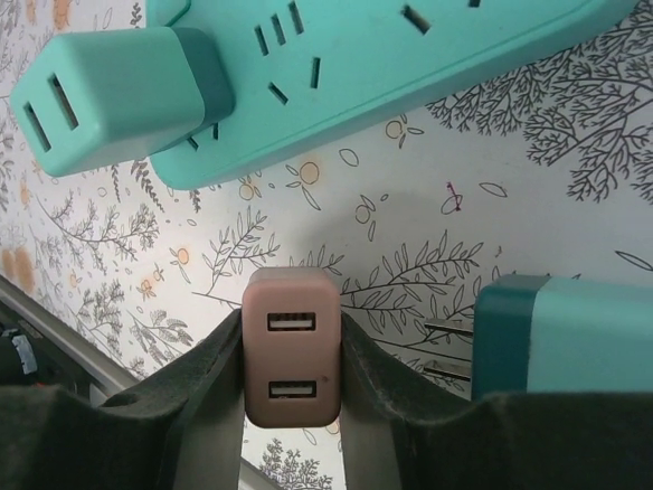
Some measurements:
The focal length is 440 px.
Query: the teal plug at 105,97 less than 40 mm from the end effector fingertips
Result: no
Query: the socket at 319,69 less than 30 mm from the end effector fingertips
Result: no
